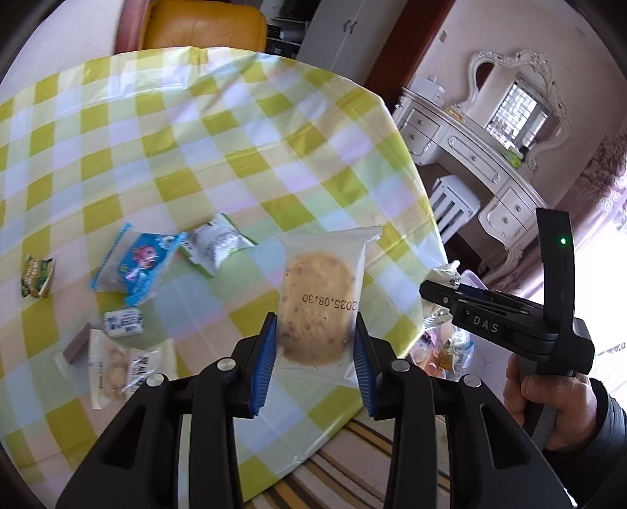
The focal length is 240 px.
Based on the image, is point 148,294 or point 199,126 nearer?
point 148,294

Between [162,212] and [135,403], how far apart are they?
25.3 centimetres

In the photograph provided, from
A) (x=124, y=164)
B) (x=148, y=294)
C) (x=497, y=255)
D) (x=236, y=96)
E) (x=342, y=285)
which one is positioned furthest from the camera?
(x=497, y=255)

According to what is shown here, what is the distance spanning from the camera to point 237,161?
332mm

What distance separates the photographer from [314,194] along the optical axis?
13.80 inches

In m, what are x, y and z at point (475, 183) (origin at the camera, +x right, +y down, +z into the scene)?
(1.029, -0.491, 1.239)

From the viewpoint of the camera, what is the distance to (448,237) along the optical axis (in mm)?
1178

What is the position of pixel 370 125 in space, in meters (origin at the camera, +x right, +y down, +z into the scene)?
(0.092, -0.223, 0.347)

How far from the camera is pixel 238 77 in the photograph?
14.42 inches

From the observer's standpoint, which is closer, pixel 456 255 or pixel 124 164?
pixel 124 164

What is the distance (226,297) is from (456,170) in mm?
1695

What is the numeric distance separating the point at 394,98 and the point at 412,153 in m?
0.40

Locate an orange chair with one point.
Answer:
(204, 27)

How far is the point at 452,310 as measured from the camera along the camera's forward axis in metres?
0.17

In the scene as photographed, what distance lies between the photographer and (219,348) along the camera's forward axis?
0.604 ft

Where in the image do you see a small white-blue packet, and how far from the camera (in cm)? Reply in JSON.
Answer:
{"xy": [123, 320], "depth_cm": 14.8}

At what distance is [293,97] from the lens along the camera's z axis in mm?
388

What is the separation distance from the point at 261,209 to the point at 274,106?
24.4 centimetres

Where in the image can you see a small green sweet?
(37, 276)

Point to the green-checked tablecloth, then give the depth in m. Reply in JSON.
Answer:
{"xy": [234, 137], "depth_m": 0.348}

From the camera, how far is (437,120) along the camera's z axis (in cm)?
107.6

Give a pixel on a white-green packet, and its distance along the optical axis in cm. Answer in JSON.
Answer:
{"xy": [215, 246], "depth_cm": 21.2}

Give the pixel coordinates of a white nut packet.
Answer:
(117, 368)
